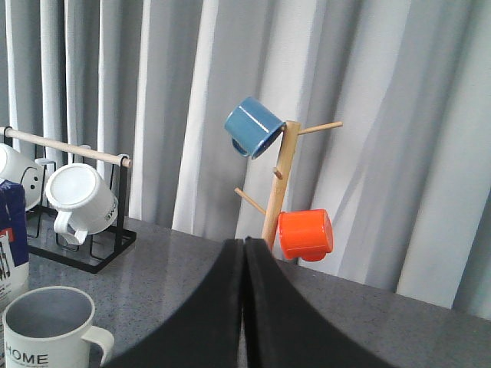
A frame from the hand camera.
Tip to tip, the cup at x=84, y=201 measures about 11.5 centimetres.
